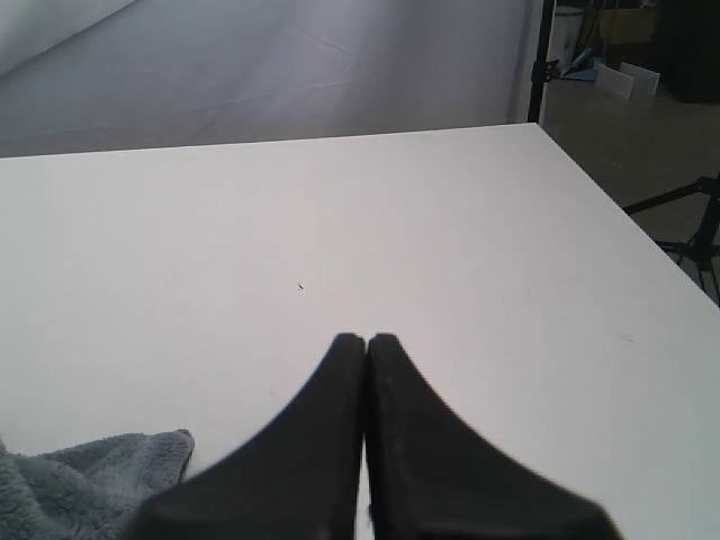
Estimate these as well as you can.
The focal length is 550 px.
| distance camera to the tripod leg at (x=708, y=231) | 140.1 cm |
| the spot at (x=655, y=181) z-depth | 216.0 cm |
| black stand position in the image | (x=540, y=62) |
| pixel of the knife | knife not visible |
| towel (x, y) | (x=79, y=489) |
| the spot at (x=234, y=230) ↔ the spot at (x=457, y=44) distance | 82.3 cm |
